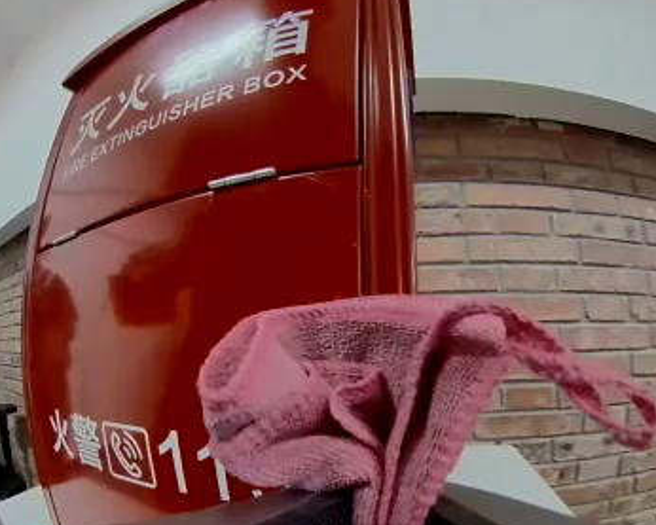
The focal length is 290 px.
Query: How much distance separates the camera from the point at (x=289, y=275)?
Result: 126mm
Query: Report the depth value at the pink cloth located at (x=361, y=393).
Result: 91mm
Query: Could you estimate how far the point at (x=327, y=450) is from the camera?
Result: 82mm
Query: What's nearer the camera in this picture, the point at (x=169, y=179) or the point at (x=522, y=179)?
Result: the point at (x=169, y=179)
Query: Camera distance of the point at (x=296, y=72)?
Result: 150mm
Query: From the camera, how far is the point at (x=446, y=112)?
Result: 582mm
